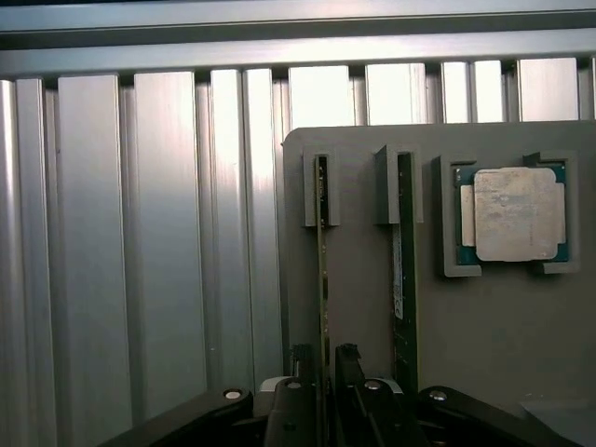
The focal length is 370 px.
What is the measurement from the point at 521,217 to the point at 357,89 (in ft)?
0.336

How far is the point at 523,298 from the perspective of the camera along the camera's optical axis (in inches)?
7.15

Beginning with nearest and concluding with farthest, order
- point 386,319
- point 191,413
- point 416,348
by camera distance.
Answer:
1. point 191,413
2. point 416,348
3. point 386,319

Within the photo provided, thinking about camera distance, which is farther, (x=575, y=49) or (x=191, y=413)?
(x=575, y=49)

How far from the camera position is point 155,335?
188 millimetres

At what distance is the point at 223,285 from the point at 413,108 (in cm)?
13.4

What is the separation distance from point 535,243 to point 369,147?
0.089 metres

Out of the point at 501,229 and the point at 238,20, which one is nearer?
the point at 501,229

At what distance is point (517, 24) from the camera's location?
19.1cm

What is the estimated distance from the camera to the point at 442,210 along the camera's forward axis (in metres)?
0.172

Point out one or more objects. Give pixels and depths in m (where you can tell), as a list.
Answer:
- ram (322, 269)
- grey holder (358, 280): 0.182 m

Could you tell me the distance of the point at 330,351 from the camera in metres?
0.175

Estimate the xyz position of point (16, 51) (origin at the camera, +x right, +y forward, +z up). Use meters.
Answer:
(-0.146, 0.189, 0.092)

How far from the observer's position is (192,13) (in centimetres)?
18.8

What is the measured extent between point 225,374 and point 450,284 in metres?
0.122

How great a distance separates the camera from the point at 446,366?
182mm

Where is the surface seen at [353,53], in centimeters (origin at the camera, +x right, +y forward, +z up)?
(2.9, 19.0, 9.1)

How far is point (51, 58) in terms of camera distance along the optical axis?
0.619 ft
